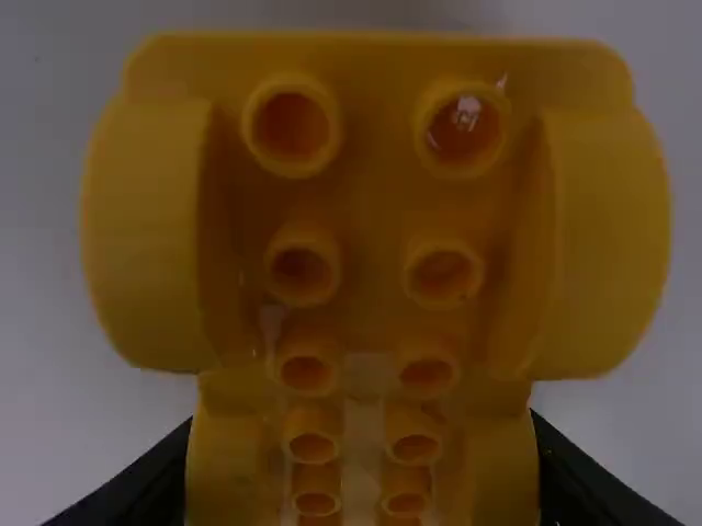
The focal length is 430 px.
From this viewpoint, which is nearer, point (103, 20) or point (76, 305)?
point (103, 20)

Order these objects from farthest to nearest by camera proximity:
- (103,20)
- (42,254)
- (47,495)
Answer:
(47,495)
(42,254)
(103,20)

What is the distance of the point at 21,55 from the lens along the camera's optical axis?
6.8 cm

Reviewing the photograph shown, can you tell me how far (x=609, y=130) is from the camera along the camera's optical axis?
48mm

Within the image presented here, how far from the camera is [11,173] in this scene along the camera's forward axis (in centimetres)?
7.8

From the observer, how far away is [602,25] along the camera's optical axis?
6.9cm

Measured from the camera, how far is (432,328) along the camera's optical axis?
0.064 metres

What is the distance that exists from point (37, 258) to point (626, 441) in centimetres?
15.5

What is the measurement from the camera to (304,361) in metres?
0.066

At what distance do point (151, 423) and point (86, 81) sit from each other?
0.284 feet

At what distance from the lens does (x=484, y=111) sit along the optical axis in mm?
50

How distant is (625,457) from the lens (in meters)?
0.124

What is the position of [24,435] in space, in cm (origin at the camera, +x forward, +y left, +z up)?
(11.7, 9.3, -4.7)

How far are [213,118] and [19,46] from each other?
4.5cm

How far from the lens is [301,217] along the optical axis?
0.056 metres

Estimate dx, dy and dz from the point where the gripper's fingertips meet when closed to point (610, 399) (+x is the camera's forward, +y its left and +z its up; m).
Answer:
(0.016, -0.065, 0.000)

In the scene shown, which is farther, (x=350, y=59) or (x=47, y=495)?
(x=47, y=495)

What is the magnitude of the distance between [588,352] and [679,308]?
65mm

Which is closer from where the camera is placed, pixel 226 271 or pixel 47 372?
pixel 226 271

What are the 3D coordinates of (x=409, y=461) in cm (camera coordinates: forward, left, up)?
(7.4, -0.8, -3.4)

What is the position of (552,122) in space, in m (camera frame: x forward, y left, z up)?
(0.049, -0.022, 0.017)

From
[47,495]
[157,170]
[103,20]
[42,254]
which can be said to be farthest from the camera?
[47,495]

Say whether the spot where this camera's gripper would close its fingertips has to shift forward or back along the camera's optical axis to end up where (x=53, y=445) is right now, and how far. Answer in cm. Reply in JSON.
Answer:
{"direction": "forward", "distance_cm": 2.5}

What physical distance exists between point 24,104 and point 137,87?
0.041m

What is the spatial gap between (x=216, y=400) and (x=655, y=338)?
9.9 centimetres

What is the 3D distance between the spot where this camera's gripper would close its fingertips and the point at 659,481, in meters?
0.103

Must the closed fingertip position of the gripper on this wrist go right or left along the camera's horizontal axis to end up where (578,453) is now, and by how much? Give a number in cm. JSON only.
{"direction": "right", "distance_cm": 3.5}
